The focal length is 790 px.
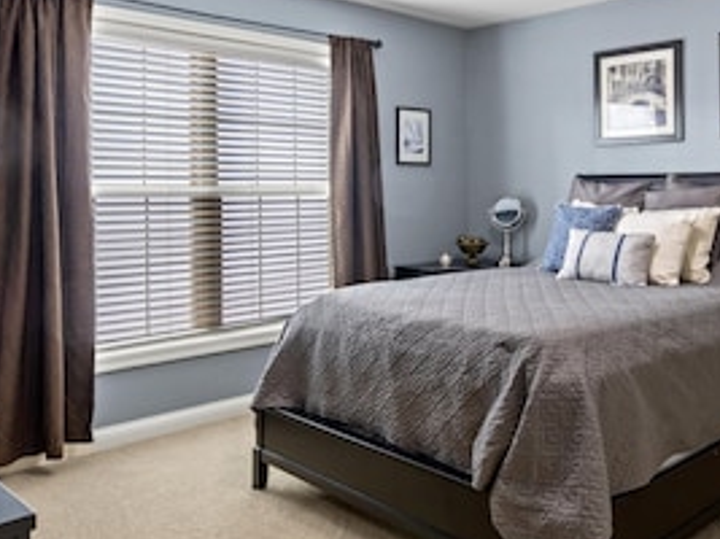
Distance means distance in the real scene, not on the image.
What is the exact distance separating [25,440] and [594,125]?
11.2 ft

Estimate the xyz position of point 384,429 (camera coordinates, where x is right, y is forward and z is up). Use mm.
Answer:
(98, 2723, -528)

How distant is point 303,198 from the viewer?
4.69 m

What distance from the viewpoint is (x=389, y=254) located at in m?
5.09

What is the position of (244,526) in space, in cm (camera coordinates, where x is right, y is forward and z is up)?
(-40, 306, -92)

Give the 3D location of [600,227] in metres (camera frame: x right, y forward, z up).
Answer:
(1.24, 3.90, 0.22)

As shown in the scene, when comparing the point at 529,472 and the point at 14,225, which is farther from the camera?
the point at 14,225

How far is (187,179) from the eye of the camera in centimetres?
421

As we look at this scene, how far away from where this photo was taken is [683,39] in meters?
4.16

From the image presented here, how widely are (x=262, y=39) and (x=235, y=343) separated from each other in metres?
1.67

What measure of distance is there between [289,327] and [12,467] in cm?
141

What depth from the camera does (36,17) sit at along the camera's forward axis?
11.7 feet

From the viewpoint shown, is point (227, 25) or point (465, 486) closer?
point (465, 486)

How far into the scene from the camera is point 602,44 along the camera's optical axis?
4.59 metres

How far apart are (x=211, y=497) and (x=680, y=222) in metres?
2.34

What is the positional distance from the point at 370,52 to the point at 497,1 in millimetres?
843

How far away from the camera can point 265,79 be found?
175 inches

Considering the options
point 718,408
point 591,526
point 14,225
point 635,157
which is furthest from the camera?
point 635,157

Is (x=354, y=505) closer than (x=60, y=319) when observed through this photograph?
Yes

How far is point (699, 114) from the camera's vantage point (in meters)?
4.12

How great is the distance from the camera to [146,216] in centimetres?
409

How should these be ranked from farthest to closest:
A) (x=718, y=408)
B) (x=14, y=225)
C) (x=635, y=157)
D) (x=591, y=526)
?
(x=635, y=157) → (x=14, y=225) → (x=718, y=408) → (x=591, y=526)

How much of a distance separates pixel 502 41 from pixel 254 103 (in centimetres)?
184
